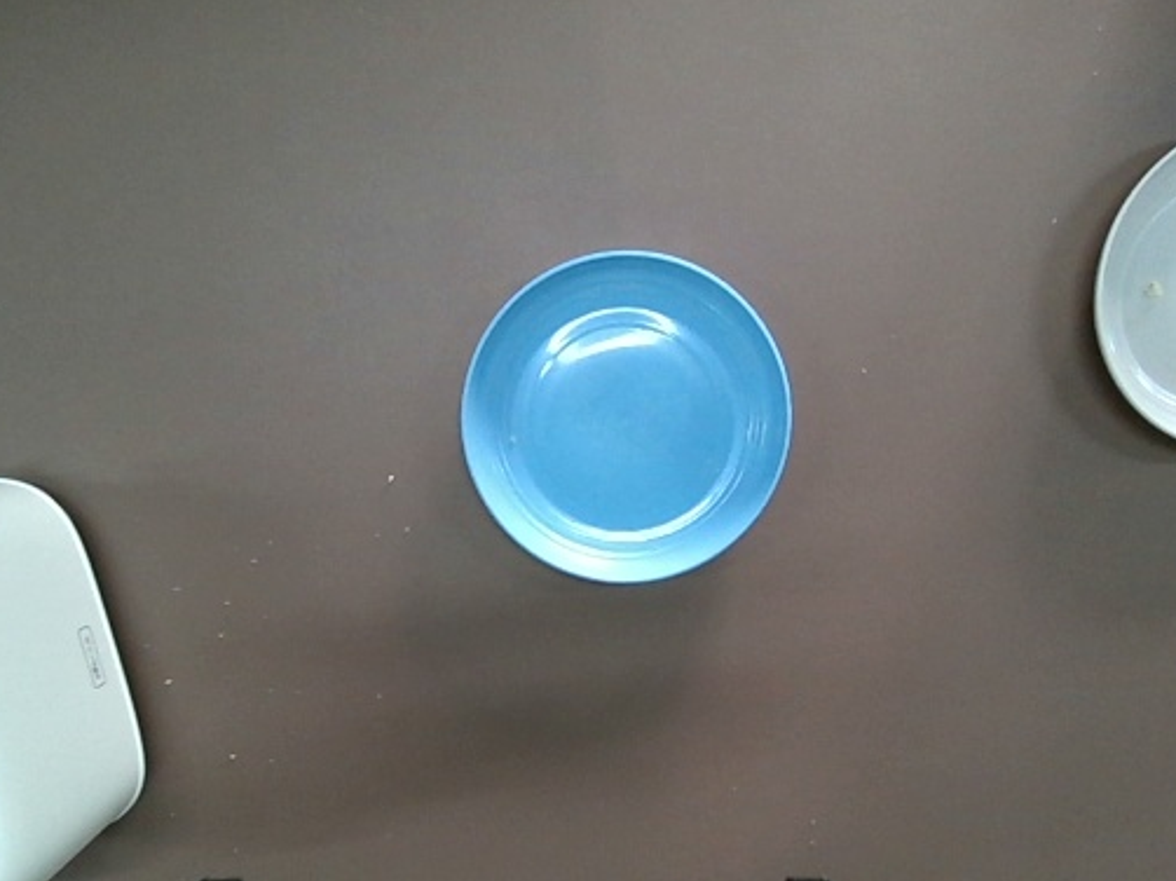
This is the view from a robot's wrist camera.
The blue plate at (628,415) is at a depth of 22.1 inches.
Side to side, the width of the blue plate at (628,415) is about 7.8 inches.
